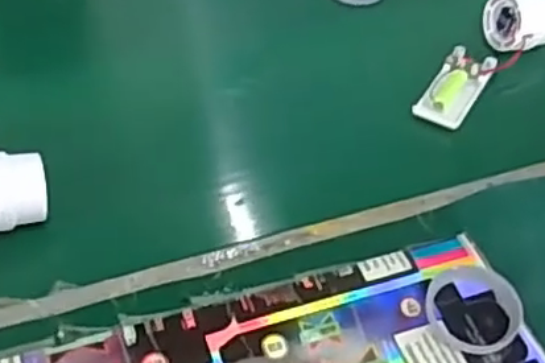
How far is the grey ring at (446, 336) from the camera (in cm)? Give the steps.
Opposite edges: (424, 310), (523, 310)
Real size ≈ 6.3 cm
Apparent size = 523 − 424 = 99 px
Focal length ≈ 790 px
Distance from the camera = focal length × real size ÷ apparent size = 790 × 6.3 ÷ 99 = 50.3 cm
